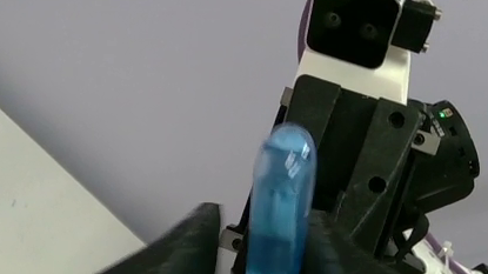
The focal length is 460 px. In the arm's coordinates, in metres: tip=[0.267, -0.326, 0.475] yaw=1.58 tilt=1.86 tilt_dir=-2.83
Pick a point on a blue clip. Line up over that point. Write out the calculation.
Blue clip: pixel (286, 160)
Spot straight below the gripper: below the image
Offset right in the image ≈ -0.021 m
Offset up in the image ≈ -0.037 m, after correcting for the viewing angle (in raw pixels, the point is above the landing spot)
Image right, in the arm's axes = (cos(yaw), sin(yaw)) = (cos(1.58), sin(1.58)) = (-0.009, 1.000)
Image up, in the arm's axes = (-sin(yaw), cos(yaw)) = (-1.000, -0.009)
Move = offset right * image right + offset up * image up = -0.021 * (-0.009, 1.000) + (-0.037) * (-1.000, -0.009) = (0.037, -0.021) m
Target = tip + move = (0.267, -0.326) + (0.037, -0.021) = (0.304, -0.347) m
Length of the move = sqrt(0.037^2 + (-0.021)^2) = 0.043 m
Already lined up (within 0.02 m)? 0.043 >= 0.02, so no
